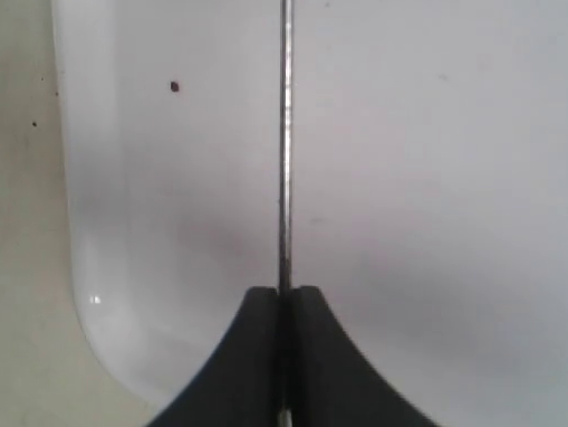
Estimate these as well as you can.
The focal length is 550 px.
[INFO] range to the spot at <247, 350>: 91mm
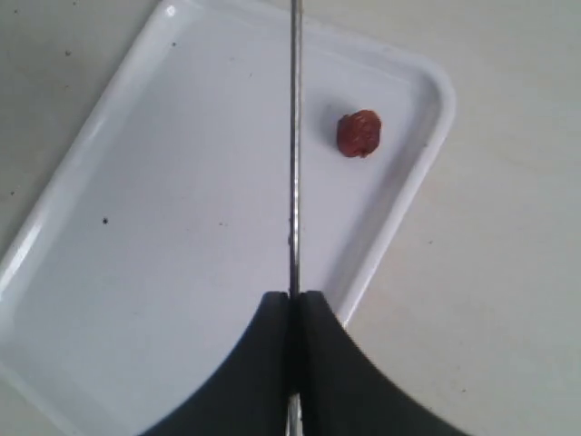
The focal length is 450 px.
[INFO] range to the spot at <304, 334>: 93mm
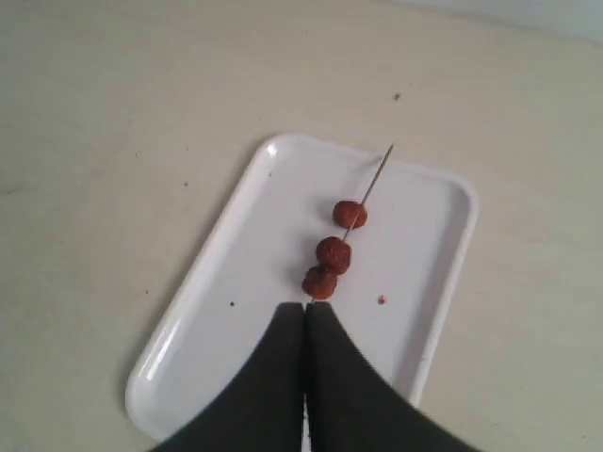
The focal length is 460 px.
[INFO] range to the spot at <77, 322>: 368mm
